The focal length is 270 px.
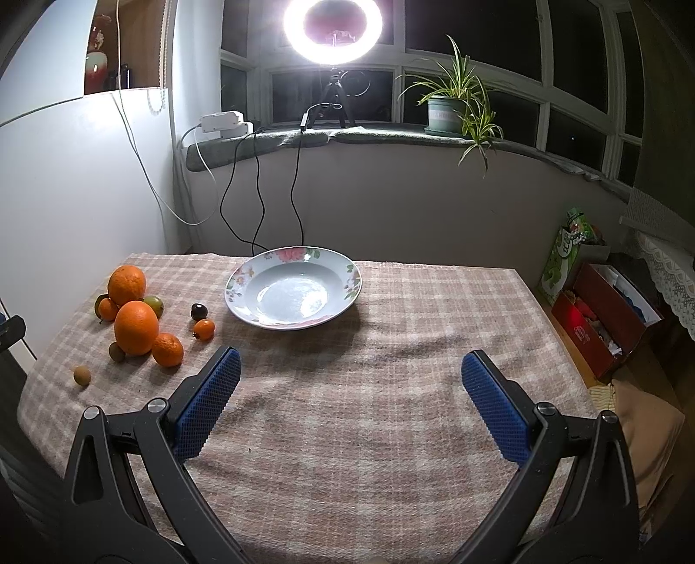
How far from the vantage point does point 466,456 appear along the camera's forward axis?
171 mm

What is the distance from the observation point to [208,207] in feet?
2.26

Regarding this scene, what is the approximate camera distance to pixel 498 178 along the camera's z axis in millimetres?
602

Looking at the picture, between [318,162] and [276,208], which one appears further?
[276,208]

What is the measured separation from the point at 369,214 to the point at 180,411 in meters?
0.66

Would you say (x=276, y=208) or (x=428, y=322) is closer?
(x=428, y=322)

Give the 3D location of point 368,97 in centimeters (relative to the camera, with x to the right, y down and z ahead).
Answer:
(10.1, -91.8, 117.1)

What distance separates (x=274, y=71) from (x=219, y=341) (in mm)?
1412

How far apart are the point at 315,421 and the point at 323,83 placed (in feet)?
4.83

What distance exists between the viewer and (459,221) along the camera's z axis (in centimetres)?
68.0

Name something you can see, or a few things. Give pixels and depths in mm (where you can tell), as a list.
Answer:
- red box [603, 313]
- fruit group [137, 327]: 235 mm
- potted plant [447, 108]: 562 mm
- ring light [333, 27]

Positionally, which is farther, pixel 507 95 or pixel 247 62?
pixel 507 95

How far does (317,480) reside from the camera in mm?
161

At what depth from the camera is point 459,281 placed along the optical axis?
1.291 ft

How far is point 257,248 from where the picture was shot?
74.4cm

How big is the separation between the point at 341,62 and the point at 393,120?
700 mm

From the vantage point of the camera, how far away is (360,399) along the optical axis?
0.754 feet

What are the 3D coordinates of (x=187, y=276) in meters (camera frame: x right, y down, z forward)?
(-0.275, 0.004, 0.398)
